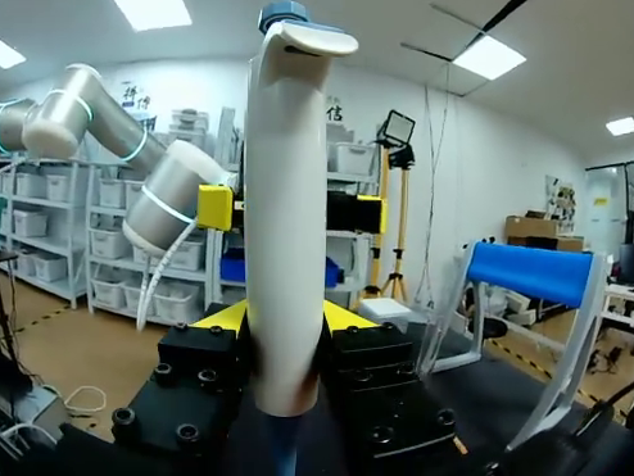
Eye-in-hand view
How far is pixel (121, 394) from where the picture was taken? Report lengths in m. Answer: Approx. 0.999 m.
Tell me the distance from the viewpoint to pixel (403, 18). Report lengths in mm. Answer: Approx. 1526 mm.
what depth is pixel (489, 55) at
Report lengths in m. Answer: Approx. 1.704 m.
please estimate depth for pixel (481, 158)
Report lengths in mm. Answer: Approx. 2780 mm.
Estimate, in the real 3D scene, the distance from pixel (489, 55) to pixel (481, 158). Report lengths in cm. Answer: Approx. 133.4 cm.
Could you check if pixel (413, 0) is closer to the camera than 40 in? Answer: Nope.
